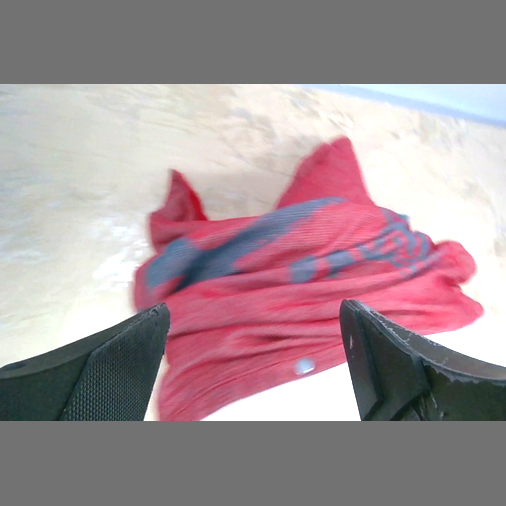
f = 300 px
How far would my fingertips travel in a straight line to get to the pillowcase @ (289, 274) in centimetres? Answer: 12.3 cm
